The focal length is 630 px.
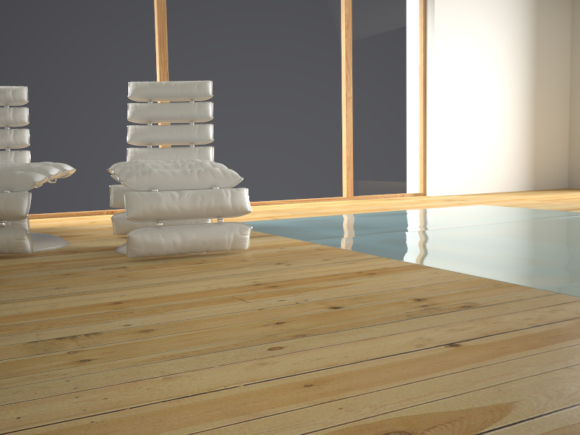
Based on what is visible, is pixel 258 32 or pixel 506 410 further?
pixel 258 32

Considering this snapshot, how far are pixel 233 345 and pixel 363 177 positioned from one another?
5.03 metres

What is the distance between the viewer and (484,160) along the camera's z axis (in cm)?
700

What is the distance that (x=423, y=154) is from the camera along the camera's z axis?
673 centimetres

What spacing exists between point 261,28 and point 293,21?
1.15ft

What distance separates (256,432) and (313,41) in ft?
17.6

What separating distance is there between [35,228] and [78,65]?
1494mm

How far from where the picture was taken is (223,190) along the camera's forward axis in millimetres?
2847

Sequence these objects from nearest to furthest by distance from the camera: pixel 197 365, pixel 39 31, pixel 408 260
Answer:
pixel 197 365, pixel 408 260, pixel 39 31

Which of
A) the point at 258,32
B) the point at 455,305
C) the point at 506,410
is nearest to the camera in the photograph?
the point at 506,410

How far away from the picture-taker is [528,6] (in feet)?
23.5

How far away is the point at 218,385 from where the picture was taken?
1.23m

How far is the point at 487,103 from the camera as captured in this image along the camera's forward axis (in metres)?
6.96

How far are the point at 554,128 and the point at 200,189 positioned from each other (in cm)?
592

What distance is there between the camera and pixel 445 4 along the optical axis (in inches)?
258

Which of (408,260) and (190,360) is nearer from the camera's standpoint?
(190,360)

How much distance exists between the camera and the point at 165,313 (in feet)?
5.93

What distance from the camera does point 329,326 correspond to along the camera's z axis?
1.64m

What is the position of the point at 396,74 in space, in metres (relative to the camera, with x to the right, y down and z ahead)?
(1.08, -1.46, 6.50)

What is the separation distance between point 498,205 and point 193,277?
367cm

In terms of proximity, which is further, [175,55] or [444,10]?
[444,10]

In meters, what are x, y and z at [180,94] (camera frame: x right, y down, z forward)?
(-0.74, -0.83, 4.24)

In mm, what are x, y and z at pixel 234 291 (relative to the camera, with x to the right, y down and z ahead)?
(-183, 244, 2087)
